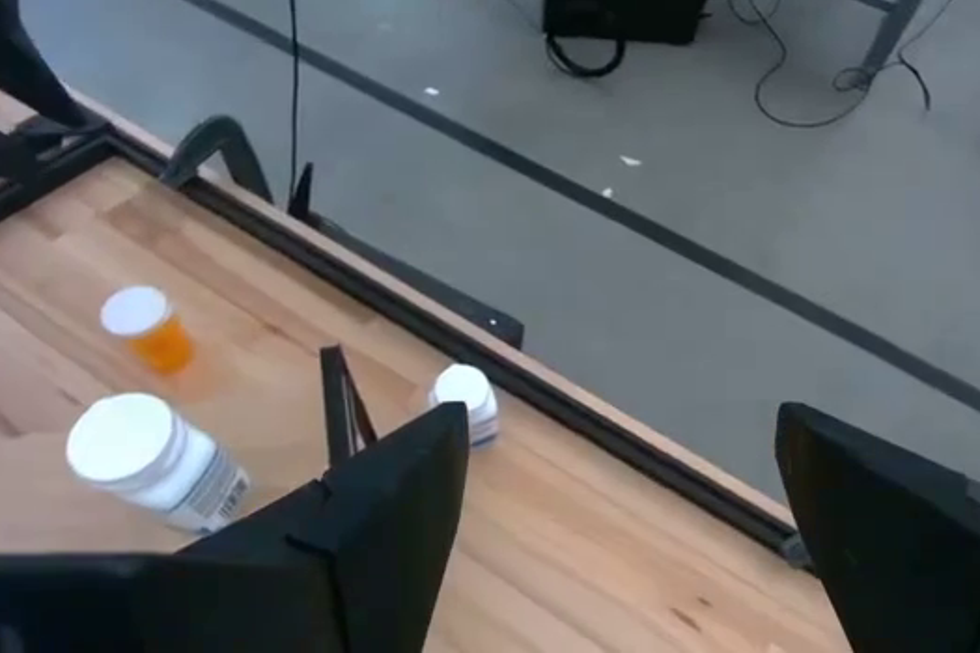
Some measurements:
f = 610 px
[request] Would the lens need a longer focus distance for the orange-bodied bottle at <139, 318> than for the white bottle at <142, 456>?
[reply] yes
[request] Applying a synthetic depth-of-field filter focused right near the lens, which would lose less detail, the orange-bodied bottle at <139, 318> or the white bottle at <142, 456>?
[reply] the white bottle
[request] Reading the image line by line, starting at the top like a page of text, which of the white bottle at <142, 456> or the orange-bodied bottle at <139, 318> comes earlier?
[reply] the orange-bodied bottle
